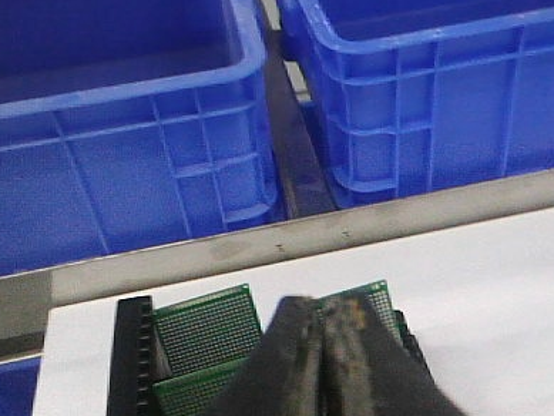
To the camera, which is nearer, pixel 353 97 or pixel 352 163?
pixel 353 97

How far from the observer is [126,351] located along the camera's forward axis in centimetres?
39.0

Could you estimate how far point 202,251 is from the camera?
564 millimetres

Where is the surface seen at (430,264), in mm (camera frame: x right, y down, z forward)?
(123, 45, 554)

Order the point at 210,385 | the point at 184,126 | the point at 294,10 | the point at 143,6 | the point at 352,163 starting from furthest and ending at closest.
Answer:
1. the point at 143,6
2. the point at 294,10
3. the point at 352,163
4. the point at 184,126
5. the point at 210,385

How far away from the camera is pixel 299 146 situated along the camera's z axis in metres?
0.631

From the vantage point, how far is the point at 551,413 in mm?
428

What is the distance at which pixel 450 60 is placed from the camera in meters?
0.491

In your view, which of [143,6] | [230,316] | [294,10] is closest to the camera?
[230,316]

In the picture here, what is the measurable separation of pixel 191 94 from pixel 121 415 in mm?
214

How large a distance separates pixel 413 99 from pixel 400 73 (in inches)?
1.16

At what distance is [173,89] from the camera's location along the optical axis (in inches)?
18.18

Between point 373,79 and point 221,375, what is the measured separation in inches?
9.24

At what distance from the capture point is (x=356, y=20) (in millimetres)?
786

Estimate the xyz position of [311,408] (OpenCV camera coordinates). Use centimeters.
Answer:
(0.5, 2.7, 9.5)

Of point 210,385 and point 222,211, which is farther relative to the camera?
point 222,211

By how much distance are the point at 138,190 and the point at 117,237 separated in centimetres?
5.1

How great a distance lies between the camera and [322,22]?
0.498m

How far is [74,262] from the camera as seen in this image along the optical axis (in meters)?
0.557

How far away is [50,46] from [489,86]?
18.78 inches

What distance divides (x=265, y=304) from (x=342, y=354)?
44.3cm

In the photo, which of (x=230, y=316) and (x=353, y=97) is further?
(x=353, y=97)

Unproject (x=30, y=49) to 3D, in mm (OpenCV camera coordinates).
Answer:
(-261, -169, 759)
